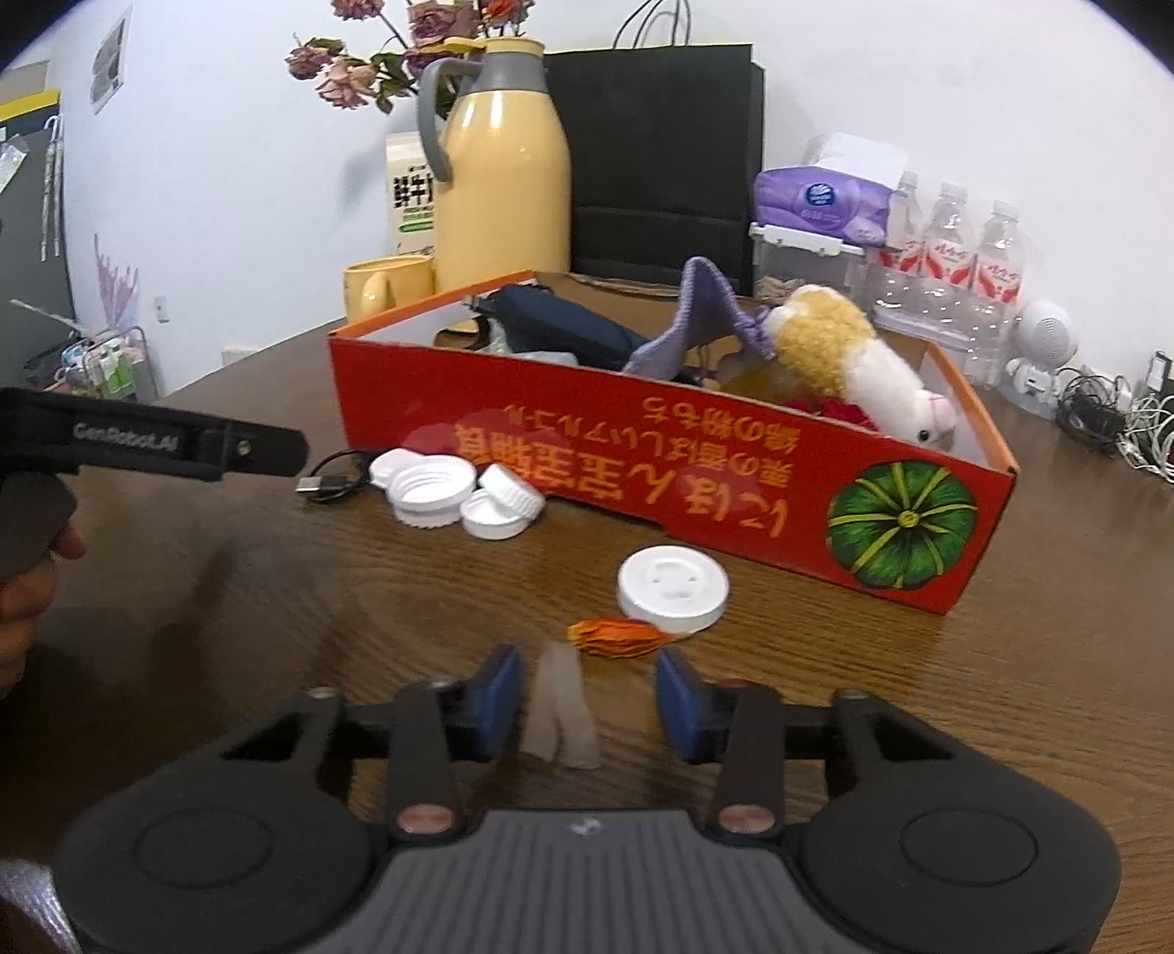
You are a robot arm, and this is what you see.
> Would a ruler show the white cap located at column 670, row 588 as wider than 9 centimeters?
No
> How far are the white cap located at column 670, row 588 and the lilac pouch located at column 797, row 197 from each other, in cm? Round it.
About 43 centimeters
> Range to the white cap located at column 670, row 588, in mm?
About 195 millimeters
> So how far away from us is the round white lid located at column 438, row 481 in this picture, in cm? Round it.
About 24 centimeters
